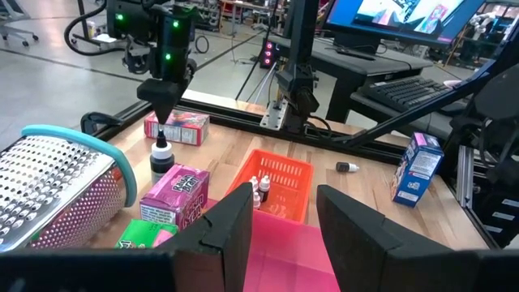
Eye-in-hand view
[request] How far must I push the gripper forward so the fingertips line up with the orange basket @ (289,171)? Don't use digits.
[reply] Thirty-four centimetres.
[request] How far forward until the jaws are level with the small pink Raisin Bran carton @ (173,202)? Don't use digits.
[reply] Twelve centimetres.
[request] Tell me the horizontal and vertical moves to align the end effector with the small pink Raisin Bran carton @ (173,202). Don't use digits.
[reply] Left by nine centimetres, down by eight centimetres.
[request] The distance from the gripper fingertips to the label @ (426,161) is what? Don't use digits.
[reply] Forty-four centimetres.
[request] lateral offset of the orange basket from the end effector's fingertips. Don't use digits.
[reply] Right by four centimetres.
